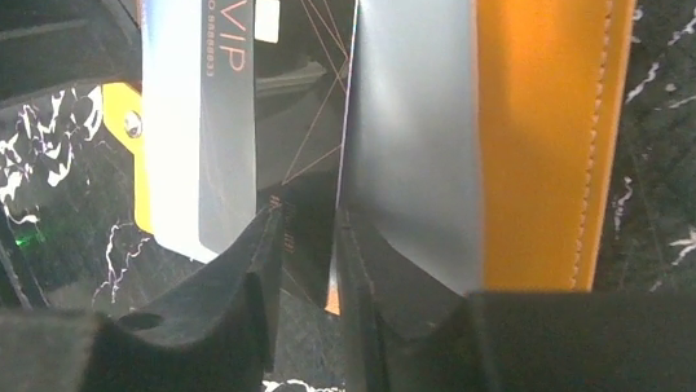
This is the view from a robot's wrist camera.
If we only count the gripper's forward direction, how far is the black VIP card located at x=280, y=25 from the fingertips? 3.5 cm.
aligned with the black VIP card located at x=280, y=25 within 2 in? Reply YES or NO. YES.
